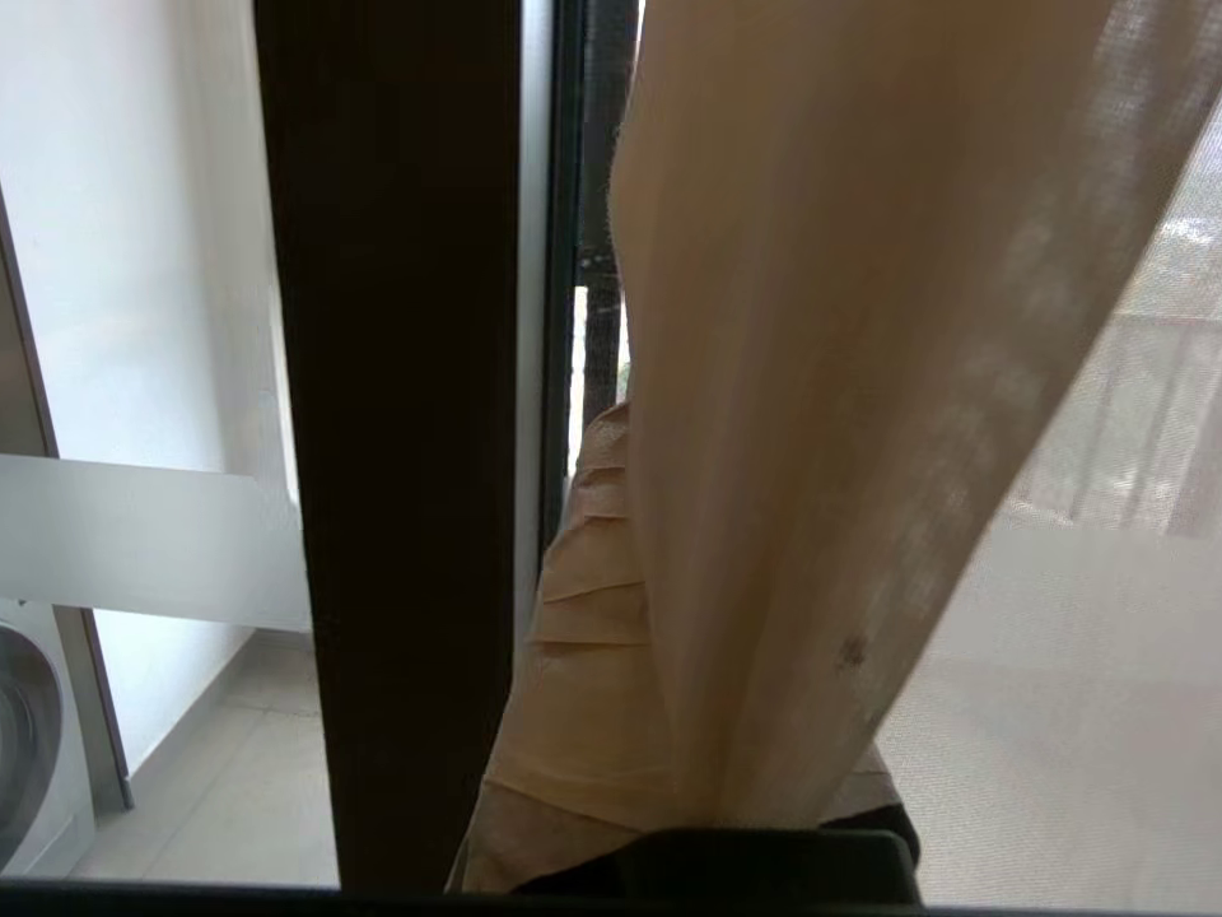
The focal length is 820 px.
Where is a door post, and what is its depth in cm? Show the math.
Position in the image: (393, 447)
Edges: (297, 447), (513, 447)
Size in the image = 513 - 297 = 216 px
Real size: about 8.1 cm
Distance = focal length * real size / size in the image = 820 * 8.1 / 216 = 30.8 cm
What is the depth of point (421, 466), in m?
0.314
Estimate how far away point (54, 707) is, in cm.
137.4
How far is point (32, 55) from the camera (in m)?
1.254
